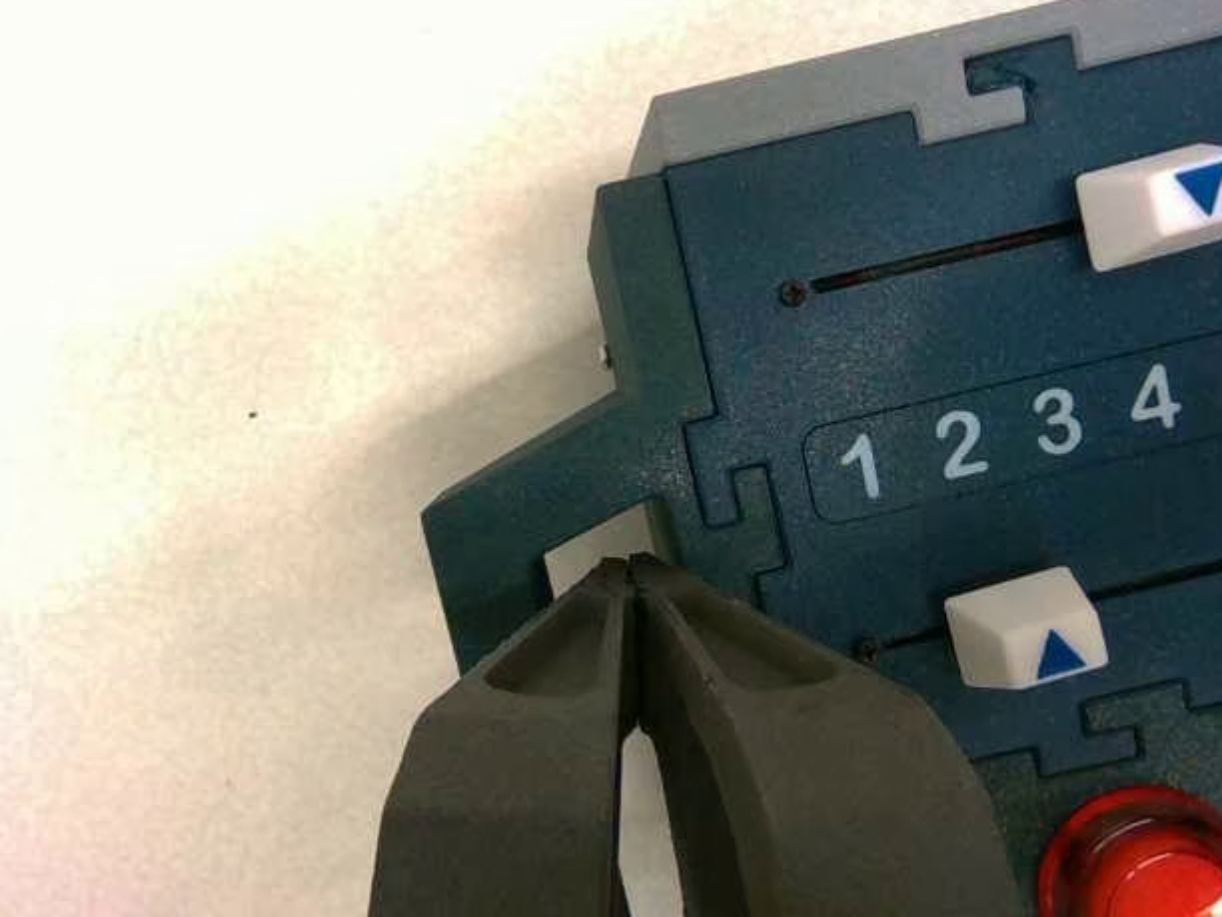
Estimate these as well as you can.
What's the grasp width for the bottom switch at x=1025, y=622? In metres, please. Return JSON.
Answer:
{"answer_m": 0.021}
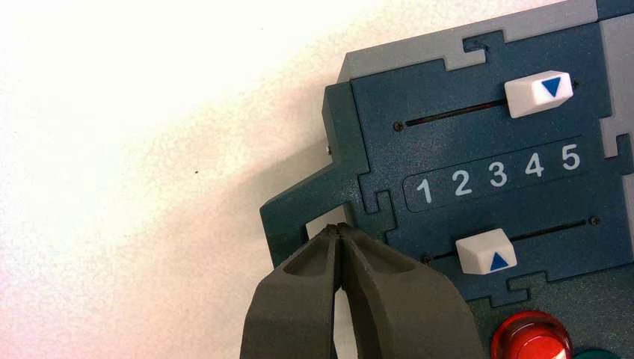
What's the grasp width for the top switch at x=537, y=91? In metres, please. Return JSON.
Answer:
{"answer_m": 0.014}
